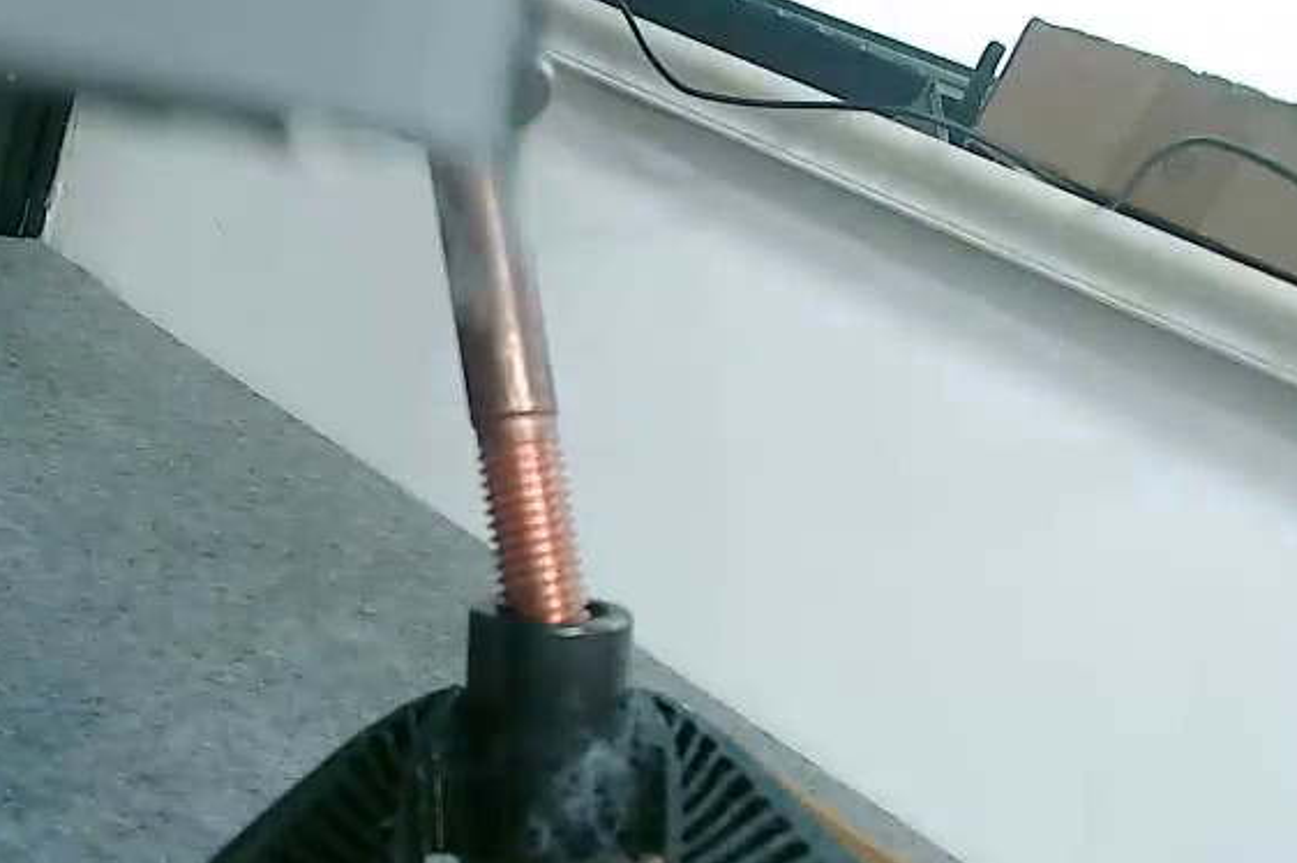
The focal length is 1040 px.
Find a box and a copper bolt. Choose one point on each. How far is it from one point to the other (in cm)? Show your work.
Box: pixel (1083, 107), depth: about 41.0 cm
Copper bolt: pixel (499, 317), depth: about 11.4 cm
Difference in the image plane: about 24.2 cm
Depth difference = 41.0 - 11.4 = 29.6 cm
Distance = sqrt(difference in the image plane^2 + depth difference^2) = sqrt(24.2^2 + 29.6^2) = 38.2 cm
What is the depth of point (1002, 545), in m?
0.451
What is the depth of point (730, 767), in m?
0.109
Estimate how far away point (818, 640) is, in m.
0.494
